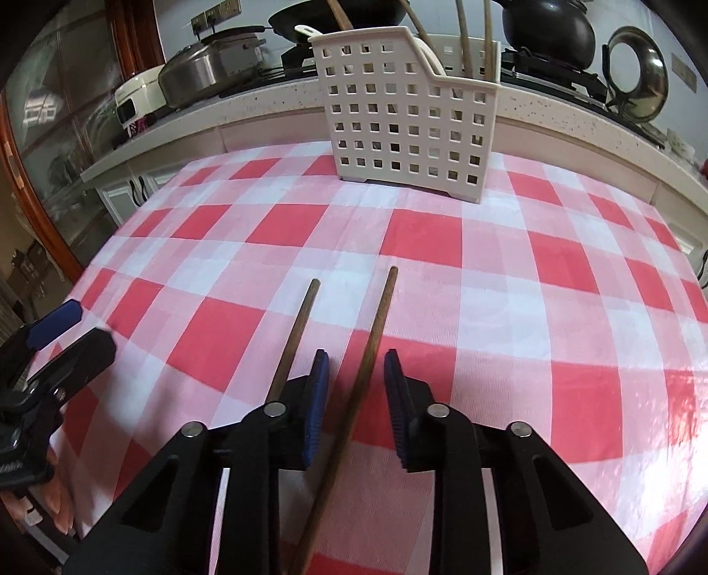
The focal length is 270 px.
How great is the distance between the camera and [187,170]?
15.03 inches

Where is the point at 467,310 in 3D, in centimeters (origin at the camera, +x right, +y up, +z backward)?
(6.3, -1.0, -14.6)

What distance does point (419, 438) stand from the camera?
7.0cm

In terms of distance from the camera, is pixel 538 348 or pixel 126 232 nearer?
pixel 538 348

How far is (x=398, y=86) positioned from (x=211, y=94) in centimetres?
68.1

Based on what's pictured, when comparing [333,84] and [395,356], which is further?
[333,84]

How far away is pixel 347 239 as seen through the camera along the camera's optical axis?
0.195m

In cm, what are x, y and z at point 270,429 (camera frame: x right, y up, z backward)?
(-2.4, -3.9, -6.8)

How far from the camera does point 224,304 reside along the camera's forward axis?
0.170 metres

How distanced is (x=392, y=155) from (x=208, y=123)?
1.120ft

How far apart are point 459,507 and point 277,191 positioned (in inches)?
11.26

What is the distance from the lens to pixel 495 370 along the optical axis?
0.121m

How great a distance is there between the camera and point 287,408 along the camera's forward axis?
0.254 feet

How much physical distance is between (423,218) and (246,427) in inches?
7.39

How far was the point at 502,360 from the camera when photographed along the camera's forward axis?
0.124 metres

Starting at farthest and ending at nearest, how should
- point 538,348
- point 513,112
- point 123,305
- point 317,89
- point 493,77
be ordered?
1. point 317,89
2. point 513,112
3. point 123,305
4. point 493,77
5. point 538,348

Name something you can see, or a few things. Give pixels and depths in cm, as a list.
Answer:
- checked tablecloth (553, 266): 16.0 cm
- white holder (407, 120): 18.1 cm

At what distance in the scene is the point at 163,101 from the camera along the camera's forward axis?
2.026ft
